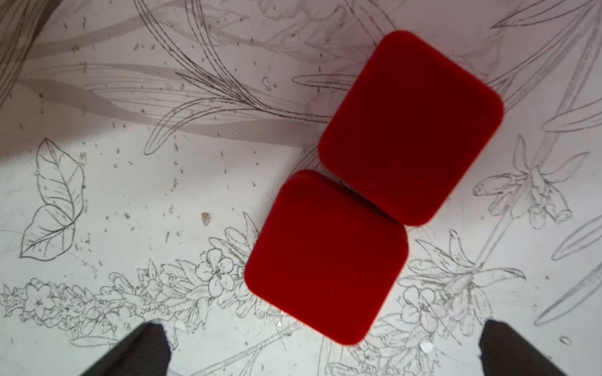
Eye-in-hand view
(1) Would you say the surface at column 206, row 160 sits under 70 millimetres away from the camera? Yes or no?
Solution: No
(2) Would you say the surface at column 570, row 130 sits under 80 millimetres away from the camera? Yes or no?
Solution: No
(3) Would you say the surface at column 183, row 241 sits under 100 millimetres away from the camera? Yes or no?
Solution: No
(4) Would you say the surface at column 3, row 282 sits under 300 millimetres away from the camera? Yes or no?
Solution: Yes
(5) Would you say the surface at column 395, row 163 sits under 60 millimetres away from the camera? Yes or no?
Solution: No
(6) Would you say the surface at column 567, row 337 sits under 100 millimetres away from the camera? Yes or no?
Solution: No
